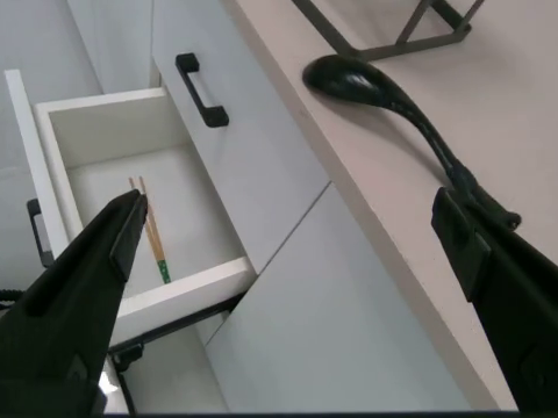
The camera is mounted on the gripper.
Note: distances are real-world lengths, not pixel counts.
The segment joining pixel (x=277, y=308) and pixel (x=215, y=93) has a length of two hundred fifty-two millimetres.
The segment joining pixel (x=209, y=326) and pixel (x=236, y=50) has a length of five hundred thirty-one millimetres.
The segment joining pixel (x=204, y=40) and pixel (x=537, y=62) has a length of three hundred thirteen millimetres.
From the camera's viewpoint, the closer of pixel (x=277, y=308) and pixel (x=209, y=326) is pixel (x=277, y=308).
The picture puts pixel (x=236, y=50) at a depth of three hundred fifty millimetres.
